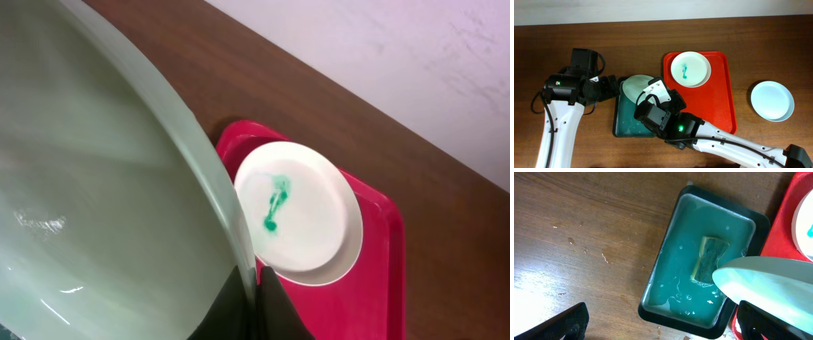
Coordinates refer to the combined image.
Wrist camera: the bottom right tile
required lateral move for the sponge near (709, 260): right
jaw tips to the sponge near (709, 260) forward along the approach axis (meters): 0.20
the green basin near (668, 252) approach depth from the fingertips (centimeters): 22
